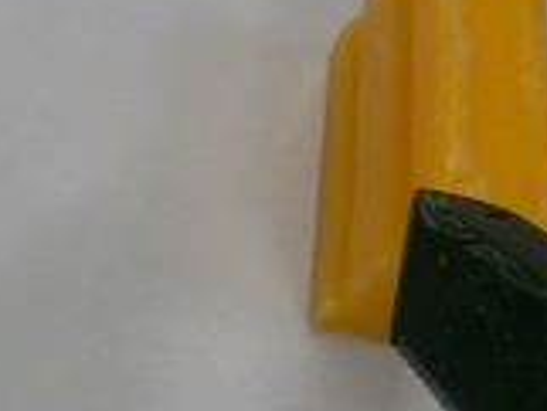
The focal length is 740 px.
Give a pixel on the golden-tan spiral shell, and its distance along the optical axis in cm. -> I can't find the golden-tan spiral shell in this picture.
